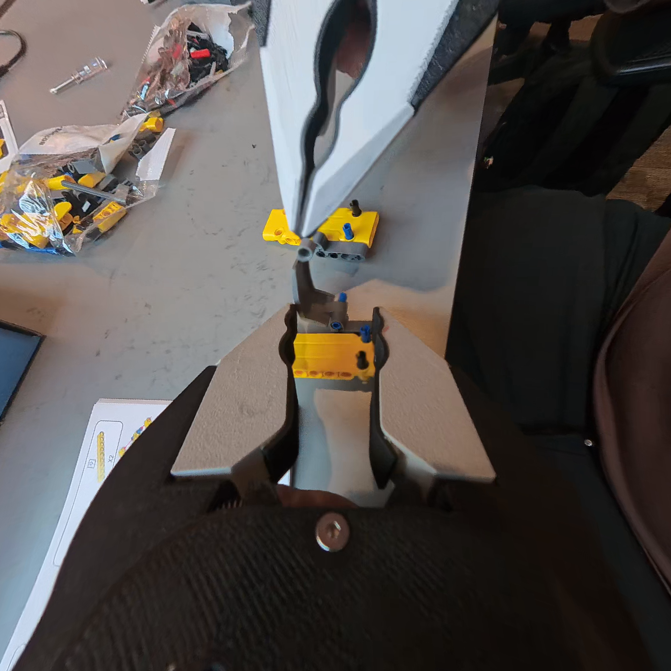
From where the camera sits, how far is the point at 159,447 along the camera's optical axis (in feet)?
0.223

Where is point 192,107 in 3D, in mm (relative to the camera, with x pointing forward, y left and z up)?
(245, 124, 199)

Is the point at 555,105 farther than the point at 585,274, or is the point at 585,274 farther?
the point at 555,105

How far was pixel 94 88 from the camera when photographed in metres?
0.274

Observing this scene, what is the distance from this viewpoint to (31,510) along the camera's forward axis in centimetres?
15.7

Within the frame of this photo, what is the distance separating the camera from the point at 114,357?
0.180 meters

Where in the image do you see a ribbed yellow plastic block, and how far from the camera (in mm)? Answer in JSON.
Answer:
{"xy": [332, 357], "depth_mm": 137}

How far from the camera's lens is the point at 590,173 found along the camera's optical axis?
1.940ft

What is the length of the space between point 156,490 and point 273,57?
0.464 ft

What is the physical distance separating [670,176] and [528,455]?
1.365 m

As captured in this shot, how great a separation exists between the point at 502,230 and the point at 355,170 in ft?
0.703

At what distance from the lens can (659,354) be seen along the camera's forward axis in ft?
0.583

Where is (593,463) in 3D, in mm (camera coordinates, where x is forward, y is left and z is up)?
(206, -188, -94)

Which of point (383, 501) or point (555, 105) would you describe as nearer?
point (383, 501)

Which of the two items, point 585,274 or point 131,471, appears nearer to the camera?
point 131,471

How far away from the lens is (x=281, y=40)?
0.100 meters

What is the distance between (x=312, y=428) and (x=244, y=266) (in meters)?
0.114

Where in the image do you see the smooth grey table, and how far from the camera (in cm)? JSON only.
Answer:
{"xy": [163, 290], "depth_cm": 19.1}

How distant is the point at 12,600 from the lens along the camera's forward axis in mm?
145
